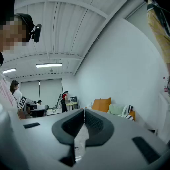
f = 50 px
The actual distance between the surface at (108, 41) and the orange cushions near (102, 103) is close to 5.5 feet.
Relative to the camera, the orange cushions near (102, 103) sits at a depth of 4.0 feet.
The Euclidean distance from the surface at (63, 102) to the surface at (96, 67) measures 8.7 feet.
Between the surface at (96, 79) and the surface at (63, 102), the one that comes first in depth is the surface at (96, 79).
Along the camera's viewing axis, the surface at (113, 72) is 3.6 feet out.
